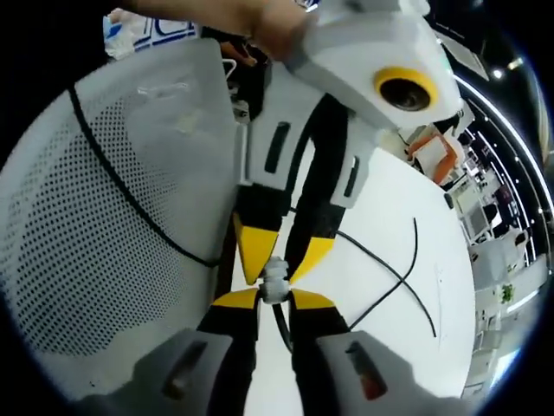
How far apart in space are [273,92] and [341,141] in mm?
50

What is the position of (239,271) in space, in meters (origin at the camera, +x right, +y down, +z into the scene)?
(-0.051, 0.082, 0.231)

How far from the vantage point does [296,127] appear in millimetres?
83

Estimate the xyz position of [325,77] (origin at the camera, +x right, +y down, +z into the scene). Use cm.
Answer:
(2.1, -5.8, 6.2)

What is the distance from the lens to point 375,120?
86 mm

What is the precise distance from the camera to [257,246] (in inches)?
3.85

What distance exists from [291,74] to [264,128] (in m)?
0.031

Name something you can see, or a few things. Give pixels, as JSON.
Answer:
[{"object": "small white cable gland", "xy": [274, 278]}]

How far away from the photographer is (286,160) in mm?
87

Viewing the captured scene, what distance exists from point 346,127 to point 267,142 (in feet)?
0.168

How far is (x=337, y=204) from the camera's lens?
0.359 feet

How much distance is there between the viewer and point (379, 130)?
9.8 cm

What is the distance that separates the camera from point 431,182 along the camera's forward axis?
699 mm

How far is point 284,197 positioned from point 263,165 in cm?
2.0

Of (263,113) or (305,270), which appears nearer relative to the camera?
(263,113)

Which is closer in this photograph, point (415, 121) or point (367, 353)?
point (367, 353)

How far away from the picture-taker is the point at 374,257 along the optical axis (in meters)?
0.316

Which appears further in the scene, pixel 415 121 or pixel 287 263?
pixel 287 263
